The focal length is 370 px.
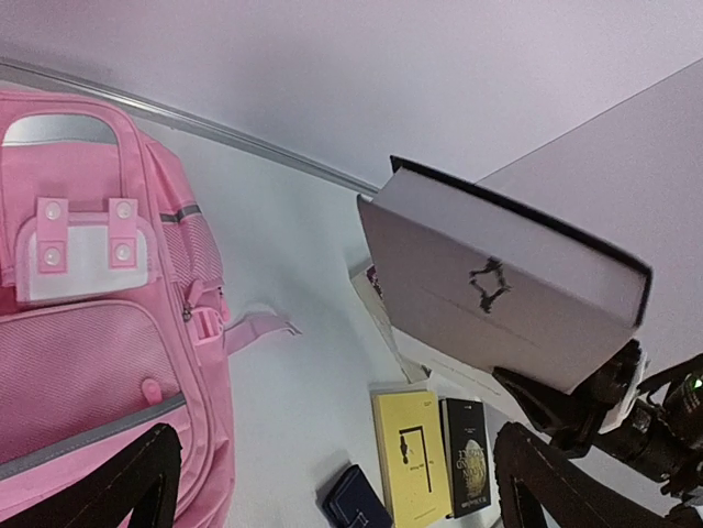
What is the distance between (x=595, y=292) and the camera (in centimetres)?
15.2

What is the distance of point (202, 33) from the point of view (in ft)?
1.203

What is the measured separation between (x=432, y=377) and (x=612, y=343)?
1.623 feet

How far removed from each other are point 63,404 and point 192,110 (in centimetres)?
42.4

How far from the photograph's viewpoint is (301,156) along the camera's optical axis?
2.063 ft

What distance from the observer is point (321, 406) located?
433 millimetres

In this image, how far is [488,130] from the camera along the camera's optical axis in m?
0.657

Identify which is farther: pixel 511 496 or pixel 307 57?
pixel 307 57

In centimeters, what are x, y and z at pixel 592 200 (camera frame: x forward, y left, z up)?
(64.7, -51.6, 11.6)

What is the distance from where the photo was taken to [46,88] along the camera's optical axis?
1.025ft

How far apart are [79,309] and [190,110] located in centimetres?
35.4

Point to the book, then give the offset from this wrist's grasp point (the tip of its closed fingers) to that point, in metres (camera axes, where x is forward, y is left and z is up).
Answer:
(494,286), offset (0.103, -0.085, 0.035)

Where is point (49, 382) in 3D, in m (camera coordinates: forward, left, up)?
(0.183, 0.191, -0.082)

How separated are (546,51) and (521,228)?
1.590 feet

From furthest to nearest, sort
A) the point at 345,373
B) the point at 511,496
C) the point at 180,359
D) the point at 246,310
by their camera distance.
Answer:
the point at 345,373
the point at 246,310
the point at 180,359
the point at 511,496

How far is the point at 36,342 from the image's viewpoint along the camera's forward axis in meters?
0.188

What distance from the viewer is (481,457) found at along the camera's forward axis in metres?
0.615

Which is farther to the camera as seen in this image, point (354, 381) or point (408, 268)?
point (354, 381)
